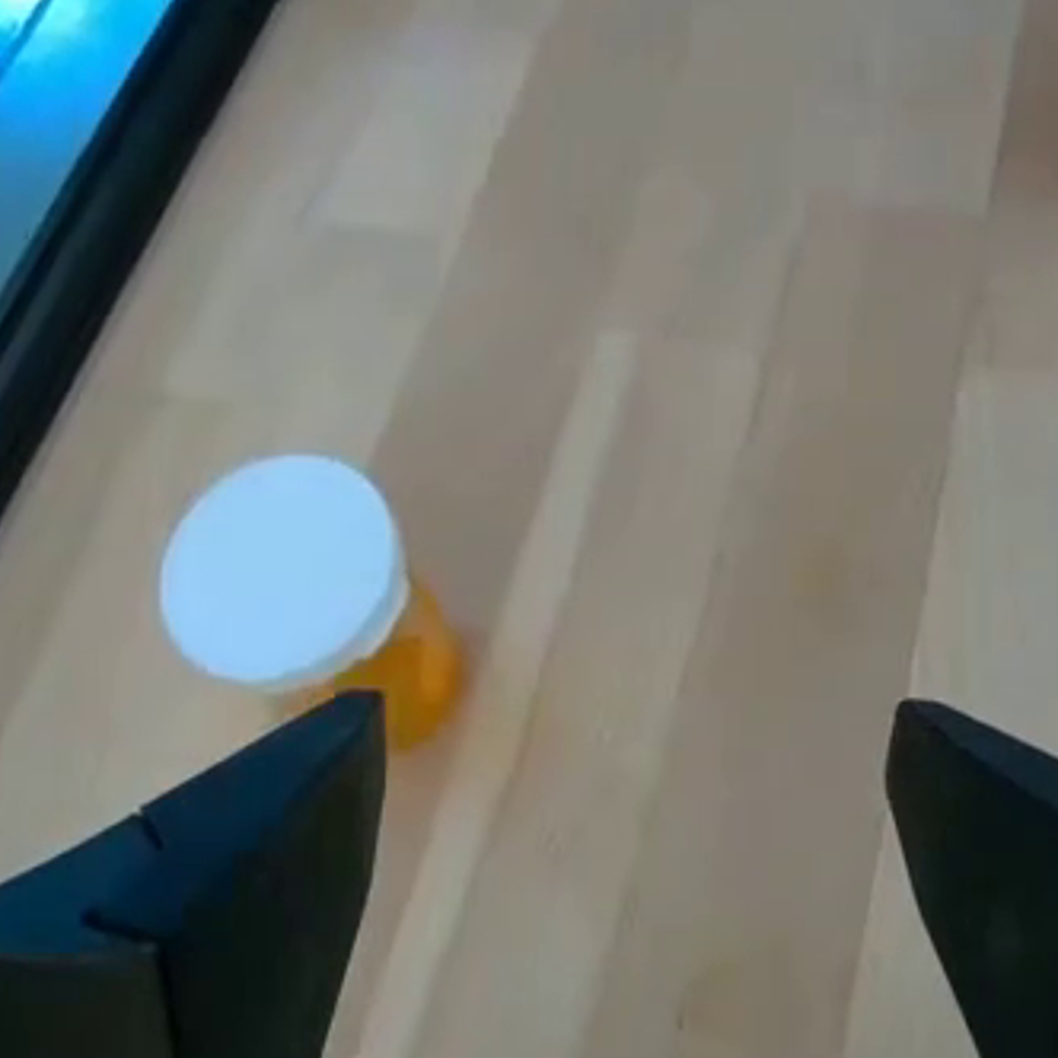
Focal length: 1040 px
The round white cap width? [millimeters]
46
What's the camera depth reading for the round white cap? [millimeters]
188
